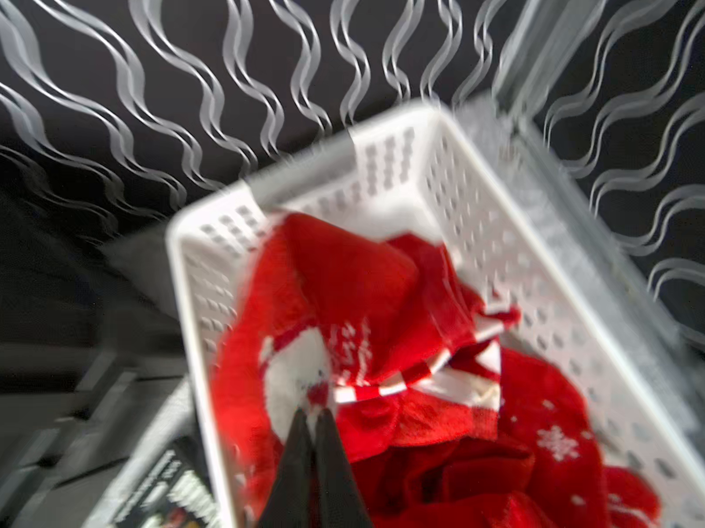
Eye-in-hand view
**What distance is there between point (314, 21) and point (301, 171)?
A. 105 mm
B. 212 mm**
A.

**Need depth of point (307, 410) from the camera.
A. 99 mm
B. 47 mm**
A.

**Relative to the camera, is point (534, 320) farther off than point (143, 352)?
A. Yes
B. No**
A.

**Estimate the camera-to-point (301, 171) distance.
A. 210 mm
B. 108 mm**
A.

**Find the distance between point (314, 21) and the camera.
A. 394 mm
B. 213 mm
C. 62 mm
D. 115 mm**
B.

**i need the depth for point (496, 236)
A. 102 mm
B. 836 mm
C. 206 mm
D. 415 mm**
C.

